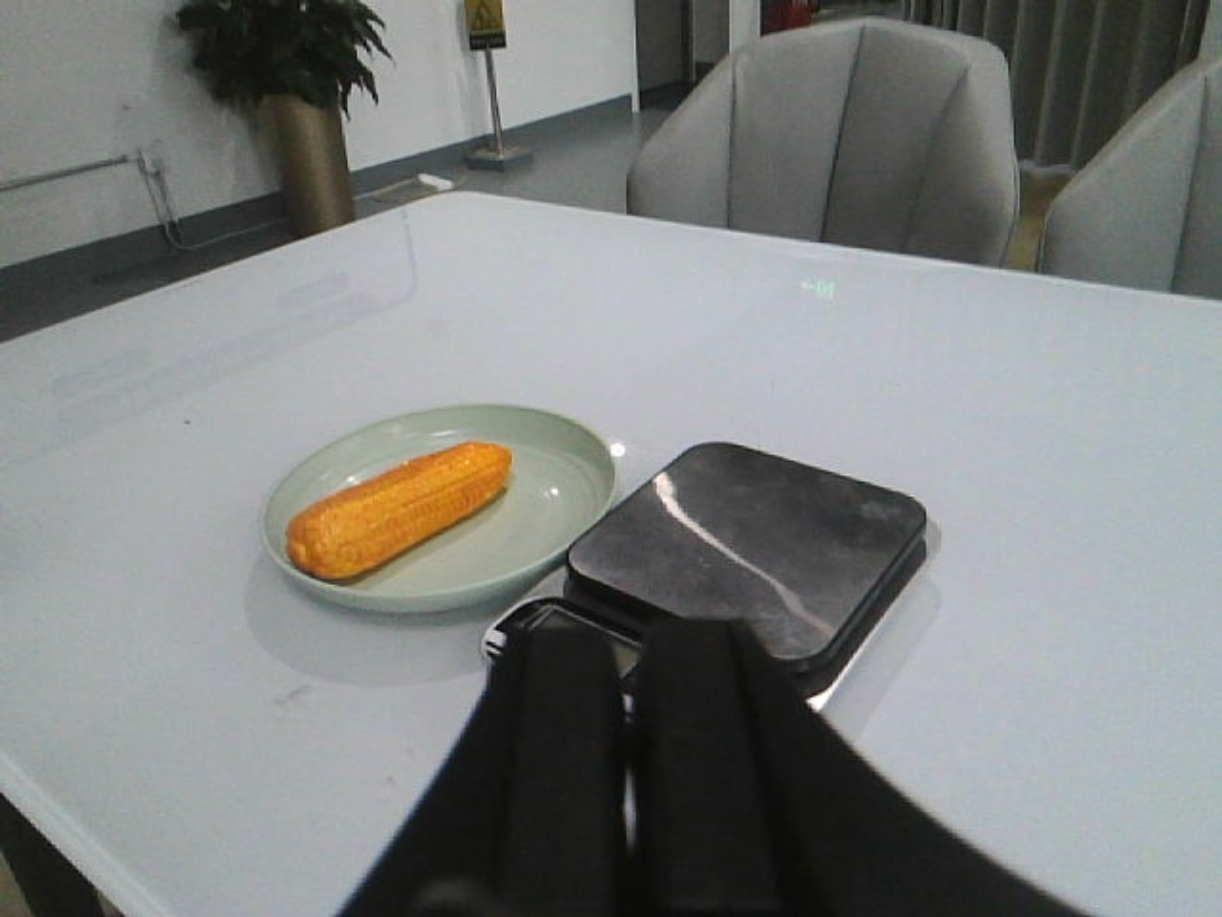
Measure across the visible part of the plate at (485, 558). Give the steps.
Real span ≈ 19.2 cm
Edges: (264, 544), (616, 474)
Apparent span = sqrt((616 - 264)^2 + (544 - 474)^2) = 359 px
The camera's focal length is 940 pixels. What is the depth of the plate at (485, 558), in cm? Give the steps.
Depth = focal length * real span / apparent span = 940 * 19.2 / 359 = 50.3 cm
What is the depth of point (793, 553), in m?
0.44
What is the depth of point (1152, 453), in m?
0.57
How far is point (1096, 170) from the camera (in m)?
0.98
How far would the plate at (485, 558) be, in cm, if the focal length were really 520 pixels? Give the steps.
Depth = focal length * real span / apparent span = 520 * 19.2 / 359 = 27.8 cm
